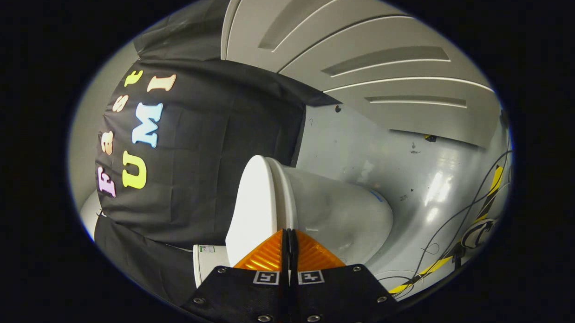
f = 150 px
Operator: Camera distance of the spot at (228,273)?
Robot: 60 millimeters
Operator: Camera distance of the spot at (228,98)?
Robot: 984 millimeters
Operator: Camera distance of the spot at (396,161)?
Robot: 447 millimeters
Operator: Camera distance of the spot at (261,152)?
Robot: 1115 millimeters
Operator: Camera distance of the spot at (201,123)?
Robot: 939 millimeters
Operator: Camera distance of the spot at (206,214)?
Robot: 991 millimeters
